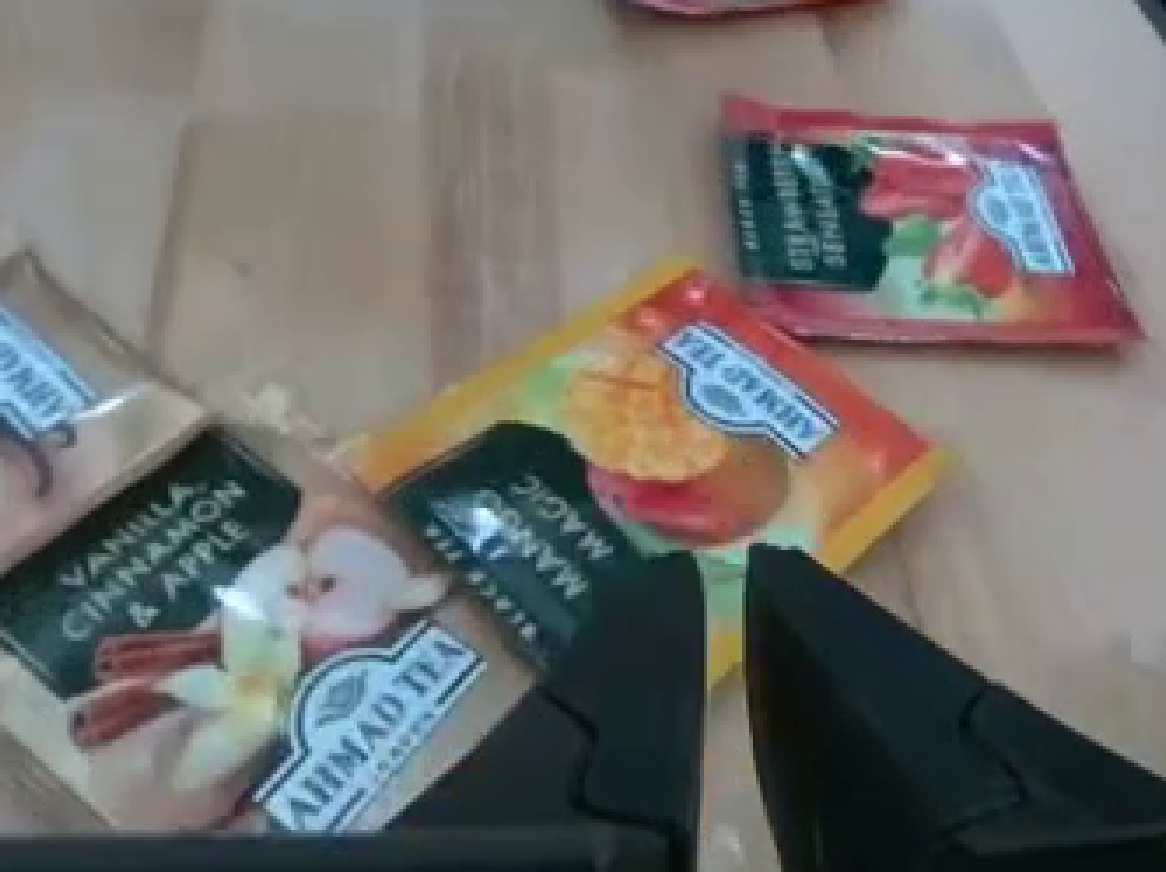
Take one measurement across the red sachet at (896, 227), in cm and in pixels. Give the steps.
Physical size ≈ 7.4 cm
Edges: (731, 215), (1101, 242)
Apparent size = √((1101 − 731)² + (242 − 215)²) = 371 px
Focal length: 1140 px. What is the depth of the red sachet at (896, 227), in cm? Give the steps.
Depth = focal length × physical size / apparent size = 1140 × 7.4 / 371 = 22.7 cm
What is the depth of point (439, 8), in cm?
25.7
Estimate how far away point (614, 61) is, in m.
0.251
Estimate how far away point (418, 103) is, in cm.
23.5
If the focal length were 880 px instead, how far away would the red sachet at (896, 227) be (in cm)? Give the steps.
Depth = focal length × physical size / apparent size = 880 × 7.4 / 371 = 17.6 cm
